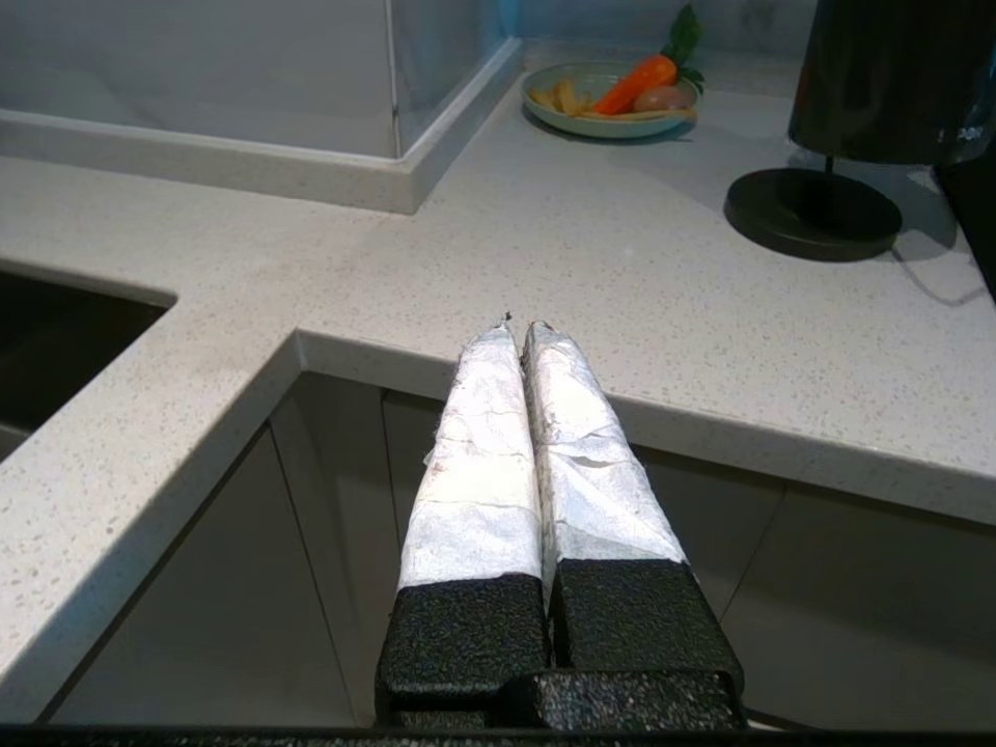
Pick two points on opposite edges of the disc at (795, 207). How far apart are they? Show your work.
Physical size ≈ 14.1 cm
Edge pixels: (724, 204), (900, 213)
Size in the image = sqrt((900 - 724)^2 + (213 - 204)^2) = 176 px
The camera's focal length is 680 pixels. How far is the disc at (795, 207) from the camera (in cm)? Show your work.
Depth = focal length * physical size / size in the image = 680 * 14.1 / 176 = 54.5 cm
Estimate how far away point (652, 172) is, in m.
0.653
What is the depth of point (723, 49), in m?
0.814
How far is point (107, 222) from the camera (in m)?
0.595
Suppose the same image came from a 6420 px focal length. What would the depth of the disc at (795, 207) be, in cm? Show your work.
Depth = focal length * physical size / size in the image = 6420 * 14.1 / 176 = 514.3 cm
